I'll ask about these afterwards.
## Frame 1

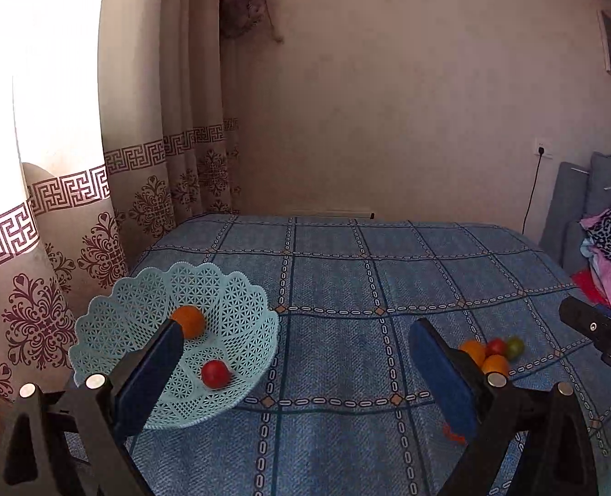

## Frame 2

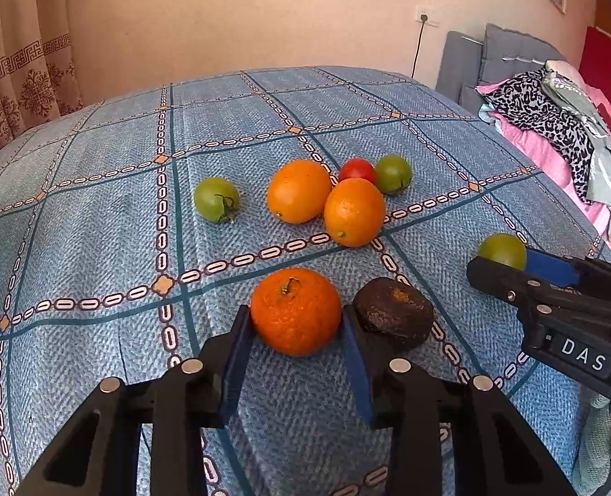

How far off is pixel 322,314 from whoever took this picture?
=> 10.3 cm
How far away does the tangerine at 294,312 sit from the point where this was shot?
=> 10.1 cm
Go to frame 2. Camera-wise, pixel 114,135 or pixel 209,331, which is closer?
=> Pixel 209,331
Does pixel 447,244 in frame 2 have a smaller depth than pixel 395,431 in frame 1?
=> Yes
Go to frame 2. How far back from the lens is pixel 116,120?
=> 25.8 cm
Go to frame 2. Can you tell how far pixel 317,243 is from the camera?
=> 16.4 cm
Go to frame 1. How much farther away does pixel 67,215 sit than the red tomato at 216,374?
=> 6.8 cm
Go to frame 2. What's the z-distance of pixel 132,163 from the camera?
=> 20.3 cm
